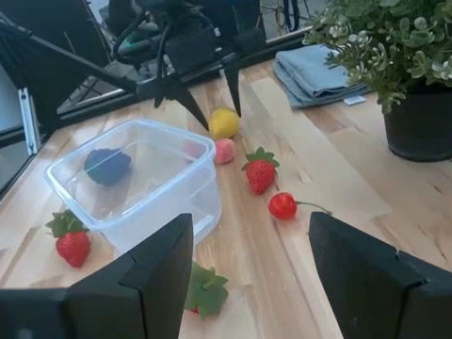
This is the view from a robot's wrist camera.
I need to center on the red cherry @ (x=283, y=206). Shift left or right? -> Right.
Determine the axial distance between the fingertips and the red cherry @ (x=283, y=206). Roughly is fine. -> 15 cm.
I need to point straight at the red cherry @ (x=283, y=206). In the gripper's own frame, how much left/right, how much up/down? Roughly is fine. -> Right by 4 cm; down by 7 cm.
